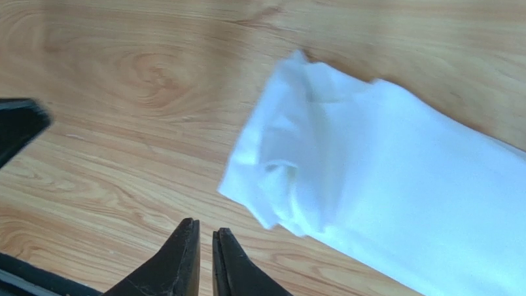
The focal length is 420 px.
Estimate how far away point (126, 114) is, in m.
0.256
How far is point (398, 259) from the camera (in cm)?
21.7
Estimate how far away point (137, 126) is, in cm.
25.6
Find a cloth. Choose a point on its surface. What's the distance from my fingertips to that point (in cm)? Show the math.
Where the fingertips would meet: pixel (204, 234), depth ~ 14.9 cm
Cloth: pixel (358, 169), depth ~ 20.9 cm
Ahead = object depth - fingertip depth = 20.9 - 14.9 = 6.0 cm
Right of the fingertips ~ 7.6 cm
Down from the fingertips ~ -2.5 cm
Straight-line distance = sqrt(ahead**2 + right**2 + down**2) = sqrt(6.0**2 + 7.6**2 + (-2.5)**2) = 10.0 cm
